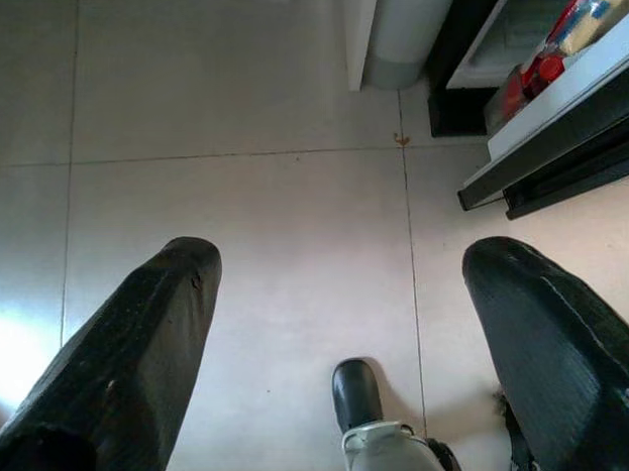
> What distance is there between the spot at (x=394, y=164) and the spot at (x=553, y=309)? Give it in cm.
Around 65.7 cm.
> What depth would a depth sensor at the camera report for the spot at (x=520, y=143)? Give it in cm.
Around 45.3 cm.
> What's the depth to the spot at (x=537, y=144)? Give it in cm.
Around 42.2 cm.
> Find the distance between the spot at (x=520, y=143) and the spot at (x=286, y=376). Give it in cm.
Around 47.1 cm.
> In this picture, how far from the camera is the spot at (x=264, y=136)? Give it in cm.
Around 71.6 cm.
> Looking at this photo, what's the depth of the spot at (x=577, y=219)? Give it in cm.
Around 68.8 cm.
